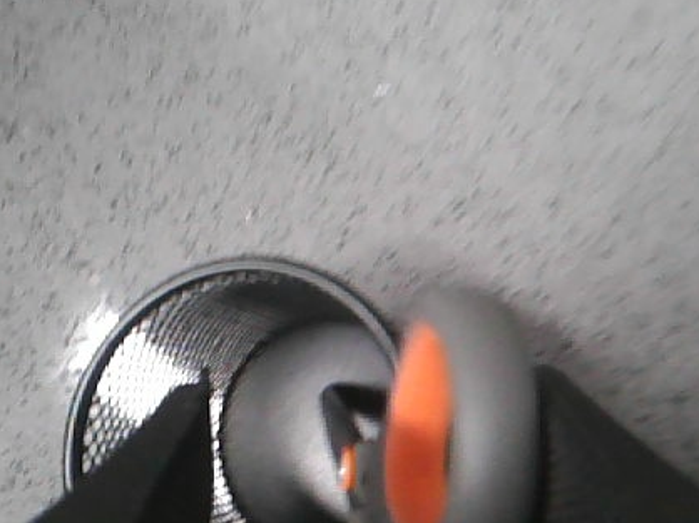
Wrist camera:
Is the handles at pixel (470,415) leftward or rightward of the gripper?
right
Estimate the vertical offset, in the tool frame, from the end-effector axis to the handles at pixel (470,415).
up: 0.4 inches
